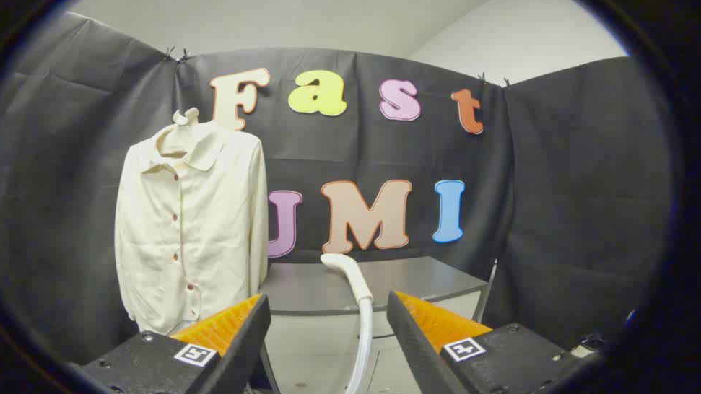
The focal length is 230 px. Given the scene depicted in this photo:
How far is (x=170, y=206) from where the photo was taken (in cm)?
39.6

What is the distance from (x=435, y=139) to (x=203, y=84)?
1.059 m

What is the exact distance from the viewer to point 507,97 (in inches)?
38.09

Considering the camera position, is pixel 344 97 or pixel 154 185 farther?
pixel 344 97

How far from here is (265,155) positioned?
79.1 centimetres

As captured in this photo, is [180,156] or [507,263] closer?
[180,156]

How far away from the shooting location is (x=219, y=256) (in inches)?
16.06

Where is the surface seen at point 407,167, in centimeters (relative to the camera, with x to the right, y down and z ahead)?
(22.5, -13.0, 88.9)

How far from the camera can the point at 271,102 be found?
0.805m

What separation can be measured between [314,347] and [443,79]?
1.297 meters

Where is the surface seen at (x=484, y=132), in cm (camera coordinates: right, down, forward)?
(67.7, -36.5, 98.5)

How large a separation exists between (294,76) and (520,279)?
57.54 inches

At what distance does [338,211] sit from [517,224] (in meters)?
0.871

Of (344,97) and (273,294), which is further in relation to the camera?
(344,97)

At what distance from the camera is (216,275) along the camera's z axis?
400 millimetres

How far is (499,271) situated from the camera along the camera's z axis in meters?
0.938

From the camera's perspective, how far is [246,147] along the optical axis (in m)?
0.457
